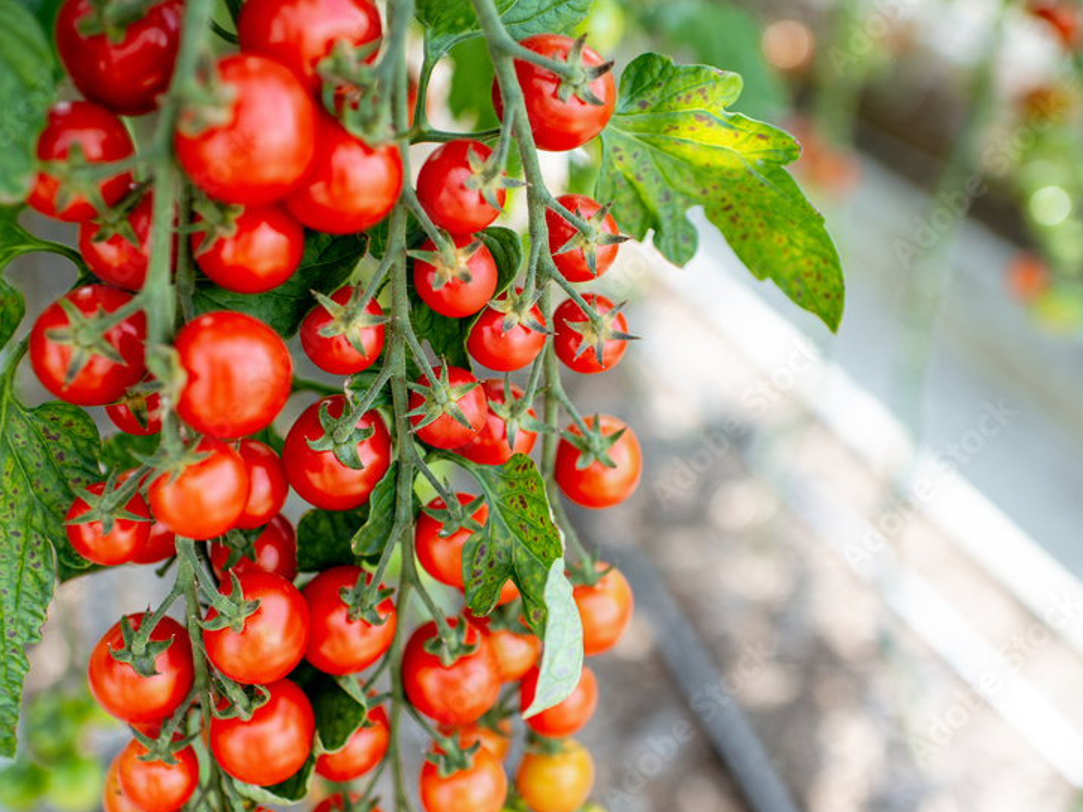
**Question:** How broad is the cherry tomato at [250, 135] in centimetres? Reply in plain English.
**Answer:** It's about 2.5 centimeters across.

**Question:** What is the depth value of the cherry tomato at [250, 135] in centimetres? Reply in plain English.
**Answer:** Depth: 21.8 centimeters.

